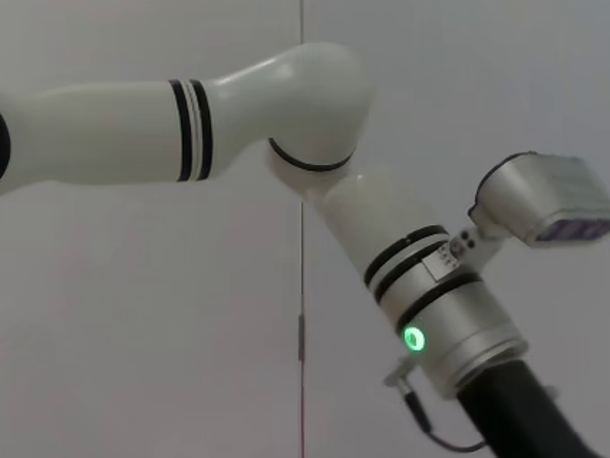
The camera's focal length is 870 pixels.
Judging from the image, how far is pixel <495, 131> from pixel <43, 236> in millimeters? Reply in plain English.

Approximately 422 mm.

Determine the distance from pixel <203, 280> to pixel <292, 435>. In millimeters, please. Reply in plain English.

The distance is about 167 mm.

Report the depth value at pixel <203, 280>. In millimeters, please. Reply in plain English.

787 mm from the camera.

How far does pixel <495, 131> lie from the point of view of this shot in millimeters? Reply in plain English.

Looks like 822 mm.

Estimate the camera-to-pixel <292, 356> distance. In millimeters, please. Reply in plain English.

Maybe 800 mm.

